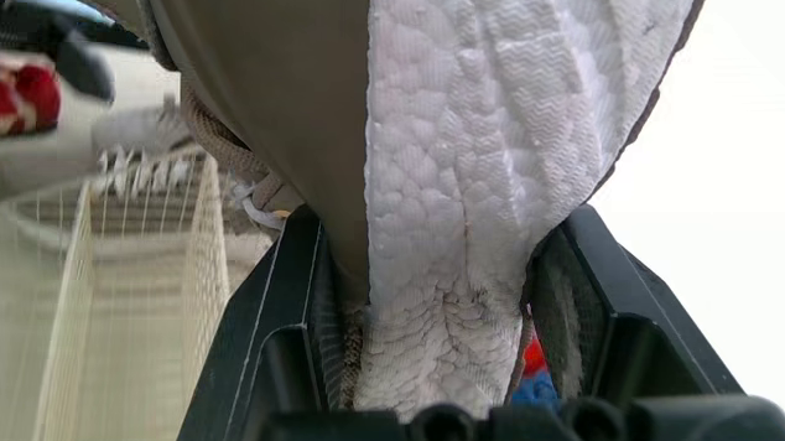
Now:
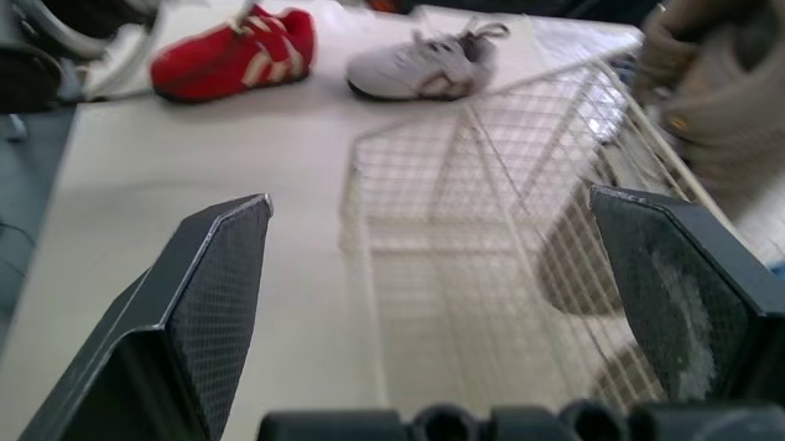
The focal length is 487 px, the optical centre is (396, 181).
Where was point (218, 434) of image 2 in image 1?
on the gripper
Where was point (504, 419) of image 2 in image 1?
on the gripper
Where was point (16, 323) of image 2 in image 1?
out of view
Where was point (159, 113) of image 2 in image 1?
out of view
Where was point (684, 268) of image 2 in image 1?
on the gripper
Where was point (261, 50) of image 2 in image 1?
out of view
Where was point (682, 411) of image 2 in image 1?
on the gripper
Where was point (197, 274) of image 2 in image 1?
on the gripper
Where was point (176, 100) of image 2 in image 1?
out of view
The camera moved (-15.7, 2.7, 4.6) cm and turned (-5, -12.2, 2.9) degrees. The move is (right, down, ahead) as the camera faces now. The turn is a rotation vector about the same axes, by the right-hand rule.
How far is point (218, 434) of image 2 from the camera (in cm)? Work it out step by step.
Match in image 1: it moves with the camera, so can't triangulate
Depth ≈ 7.2 cm
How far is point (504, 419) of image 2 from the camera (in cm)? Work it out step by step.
Match in image 1: it moves with the camera, so can't triangulate
Depth ≈ 5.2 cm
